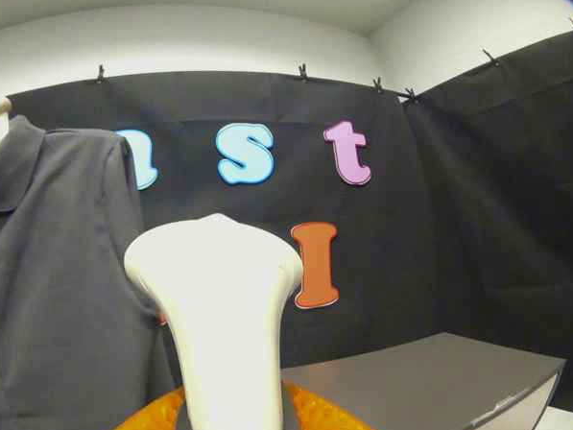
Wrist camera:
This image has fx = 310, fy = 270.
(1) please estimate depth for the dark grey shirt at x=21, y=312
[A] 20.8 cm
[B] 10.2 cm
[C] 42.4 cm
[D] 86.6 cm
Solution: A
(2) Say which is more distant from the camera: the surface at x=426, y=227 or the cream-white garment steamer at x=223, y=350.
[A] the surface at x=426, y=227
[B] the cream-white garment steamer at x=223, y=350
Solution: A
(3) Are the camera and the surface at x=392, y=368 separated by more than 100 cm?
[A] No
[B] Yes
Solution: A
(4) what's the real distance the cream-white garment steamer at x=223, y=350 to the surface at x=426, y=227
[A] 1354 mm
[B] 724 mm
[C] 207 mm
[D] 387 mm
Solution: A
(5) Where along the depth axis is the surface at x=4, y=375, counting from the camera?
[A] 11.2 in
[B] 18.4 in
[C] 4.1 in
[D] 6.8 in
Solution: D
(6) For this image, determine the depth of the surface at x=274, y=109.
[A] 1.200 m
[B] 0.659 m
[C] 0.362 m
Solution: A
